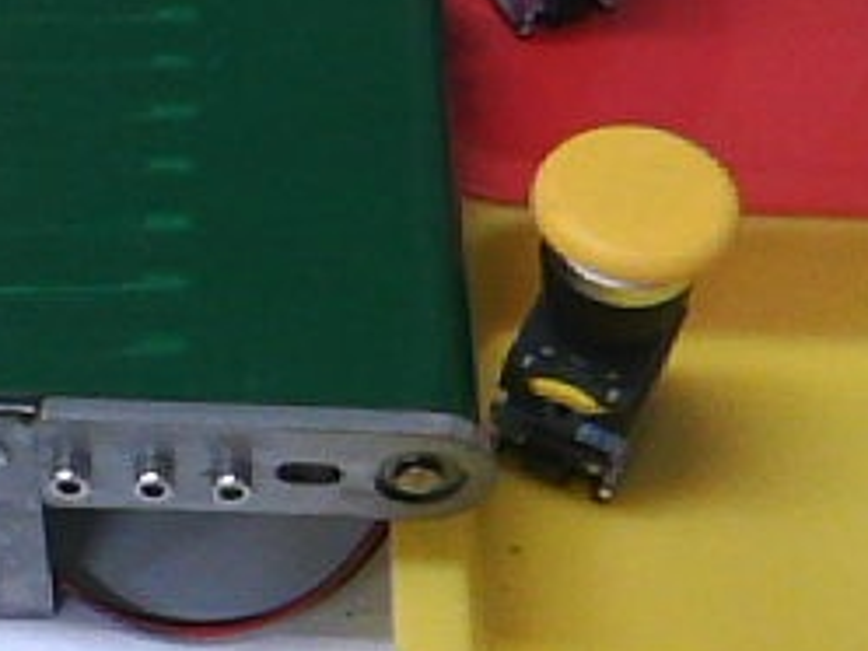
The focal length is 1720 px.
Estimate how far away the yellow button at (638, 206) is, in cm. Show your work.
Real size ~ 3.7 cm
Edges: (533, 206), (736, 206)
Size in pixels = 736 - 533 = 203 px
Distance = focal length * real size / size in pixels = 1720 * 3.7 / 203 = 31.3 cm
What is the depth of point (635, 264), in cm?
31.1
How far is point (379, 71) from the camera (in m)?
0.350
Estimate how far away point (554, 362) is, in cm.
34.2
